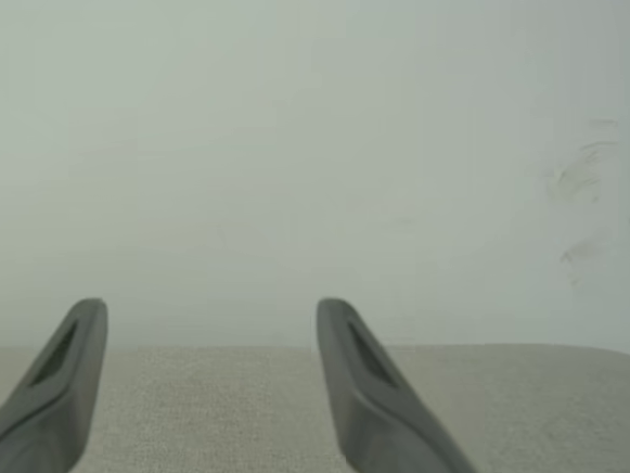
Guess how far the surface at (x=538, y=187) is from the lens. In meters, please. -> 0.644
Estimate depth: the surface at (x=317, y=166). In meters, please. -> 0.611
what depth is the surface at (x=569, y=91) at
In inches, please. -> 24.3
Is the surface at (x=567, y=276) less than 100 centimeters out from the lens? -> yes
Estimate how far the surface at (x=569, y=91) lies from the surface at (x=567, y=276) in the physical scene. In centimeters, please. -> 20.7
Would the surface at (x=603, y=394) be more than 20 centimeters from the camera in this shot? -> yes
